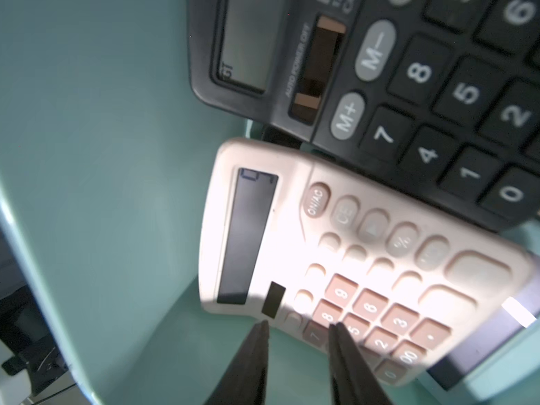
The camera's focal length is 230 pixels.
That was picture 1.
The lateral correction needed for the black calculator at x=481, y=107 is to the right.
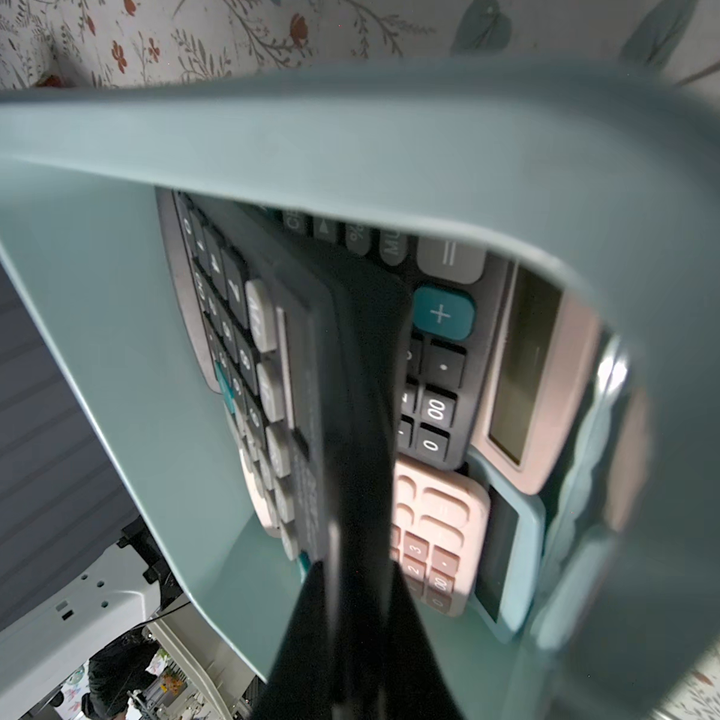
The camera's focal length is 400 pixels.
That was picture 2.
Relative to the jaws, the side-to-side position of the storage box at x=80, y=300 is 11.7 cm to the left.
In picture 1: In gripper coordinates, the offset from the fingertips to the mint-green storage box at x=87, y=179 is 7.2 cm to the left, 6.0 cm up and 0.9 cm forward.
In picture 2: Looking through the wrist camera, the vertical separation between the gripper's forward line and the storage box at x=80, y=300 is 3.1 cm up.
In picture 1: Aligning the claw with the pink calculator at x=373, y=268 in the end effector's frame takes 3.5 cm to the right and 1.0 cm up.
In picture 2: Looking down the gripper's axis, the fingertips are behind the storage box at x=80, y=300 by 9.6 cm.
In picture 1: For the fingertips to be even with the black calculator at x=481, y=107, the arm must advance 1.9 cm.
